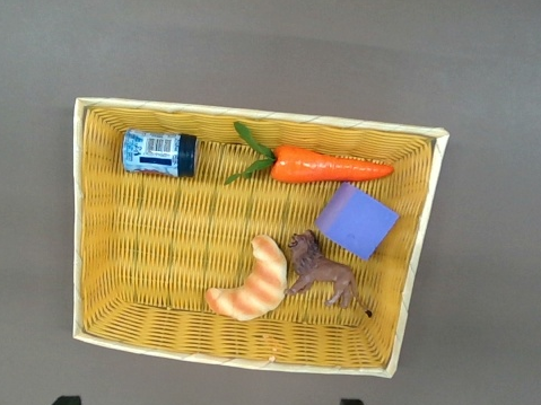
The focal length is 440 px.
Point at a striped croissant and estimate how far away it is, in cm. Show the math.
Pixel: (251, 282)
Edges: (227, 315), (283, 252)
Size in the image = √((283 - 227)² + (315 - 252)²) = 84 px
Actual size ≈ 10.4 cm
Depth = focal length × actual size / size in the image = 440 × 10.4 / 84 = 54.5 cm
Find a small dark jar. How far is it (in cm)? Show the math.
Pixel: (158, 151)
Edges: (122, 149), (194, 157)
Size in the image = √((194 - 122)² + (157 - 149)²) = 72 px
Actual size ≈ 7.7 cm
Depth = focal length × actual size / size in the image = 440 × 7.7 / 72 = 47.1 cm
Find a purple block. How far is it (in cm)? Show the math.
Pixel: (356, 220)
Edges: (327, 203), (383, 239)
Size in the image = √((383 - 327)² + (239 - 203)²) = 67 px
Actual size ≈ 7.6 cm
Depth = focal length × actual size / size in the image = 440 × 7.6 / 67 = 49.9 cm
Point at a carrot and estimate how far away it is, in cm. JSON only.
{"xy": [326, 165], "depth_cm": 48.9}
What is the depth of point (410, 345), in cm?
57.9
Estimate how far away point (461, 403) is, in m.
0.600
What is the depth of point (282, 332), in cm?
55.4
